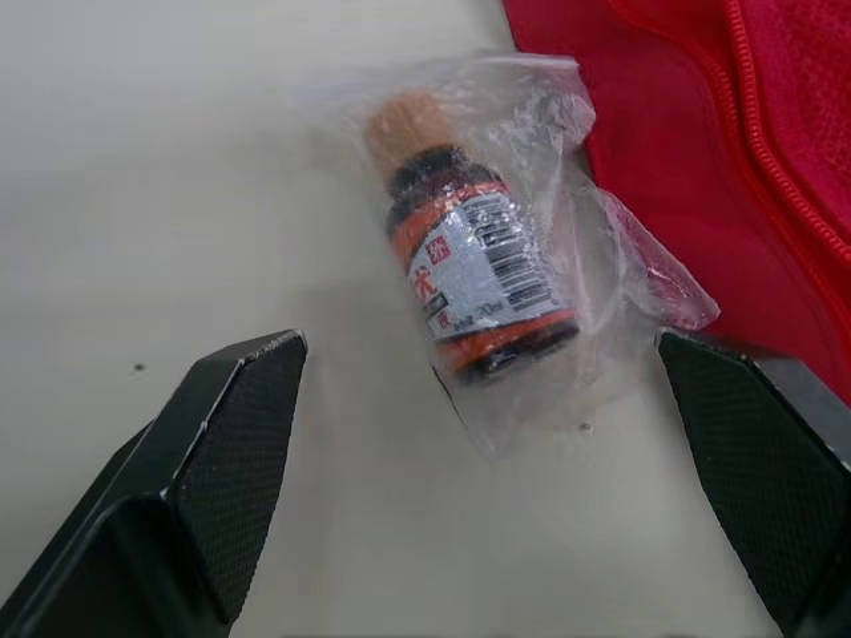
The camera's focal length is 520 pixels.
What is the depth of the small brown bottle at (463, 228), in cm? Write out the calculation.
True size ≈ 2.6 cm
Edge pixels: (400, 261), (515, 202)
Size in pixels = √((515 - 400)² + (261 - 202)²) = 129 px
Distance from the camera = focal length × true size / size in pixels = 520 × 2.6 / 129 = 10.5 cm
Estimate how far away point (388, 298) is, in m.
0.111
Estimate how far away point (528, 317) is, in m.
0.095
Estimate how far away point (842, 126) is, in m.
0.113
